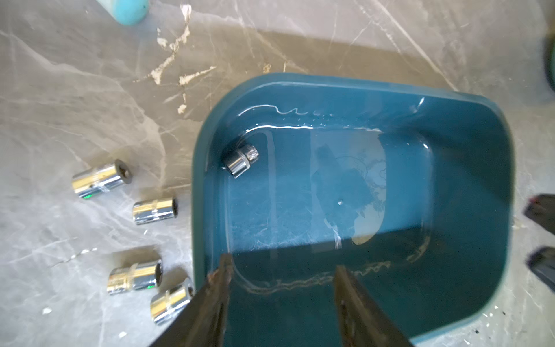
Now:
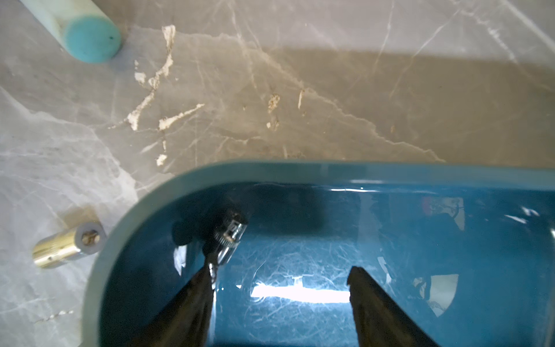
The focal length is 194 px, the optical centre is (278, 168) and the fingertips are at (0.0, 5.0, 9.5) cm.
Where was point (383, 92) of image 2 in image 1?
[334, 66]
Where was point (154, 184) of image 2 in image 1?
[176, 128]
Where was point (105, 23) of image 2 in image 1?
out of view
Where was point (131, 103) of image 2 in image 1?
[154, 62]
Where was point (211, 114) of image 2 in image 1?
[222, 74]
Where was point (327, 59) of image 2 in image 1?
[300, 42]
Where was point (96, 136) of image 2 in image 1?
[121, 87]
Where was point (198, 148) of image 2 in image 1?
[212, 100]
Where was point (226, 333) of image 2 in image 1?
[240, 243]
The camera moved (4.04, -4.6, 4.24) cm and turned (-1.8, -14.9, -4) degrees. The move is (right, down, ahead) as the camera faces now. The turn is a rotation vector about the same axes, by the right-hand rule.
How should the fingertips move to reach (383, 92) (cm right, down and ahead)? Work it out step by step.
Match in image 1: (334, 66)
Lens distortion: small, but non-square pixels can throw off triangulation
Depth by eye: about 11.3 cm
Right of the camera: about 6.1 cm
Down from the camera: about -4.1 cm
From the fingertips = (right, down, depth) - fingertips = (6.1, -4.1, 11.3) - (0.0, 5.0, 9.5) = (6.1, -9.1, 1.8) cm
Between the fingers? no
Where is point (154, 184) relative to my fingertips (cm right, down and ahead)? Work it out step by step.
Match in image 1: (176, 128)
Lens distortion: small
Corrected for the turn = (176, 128) rotated by (1.8, 14.9, 4) degrees = (236, 121)
Parallax in x = 236 - 154 = 82 px
Pixels from centre = 236 - 278 = -42 px
Depth = (focal length * move right - pixels from centre * move ahead) / parallax = (194 * 4.04 - (-42) * 4.24) / 82 = (783.76 - (-178.08)) / 82 = 961.84 / 82 = 11.7 cm
Right of the camera = (x - centre x) * depth / focal length = (154 - 278) * 11.7 / 194 = -7.5 cm
Down from the camera = (y - centre y) * depth / focal length = (184 - 168) * 11.7 / 194 = 1.0 cm
From the fingertips = (right, down, depth) - fingertips = (-7.5, 1.0, 11.7) - (0.0, 5.0, 9.5) = (-7.5, -4.0, 2.2) cm
Between the fingers? no
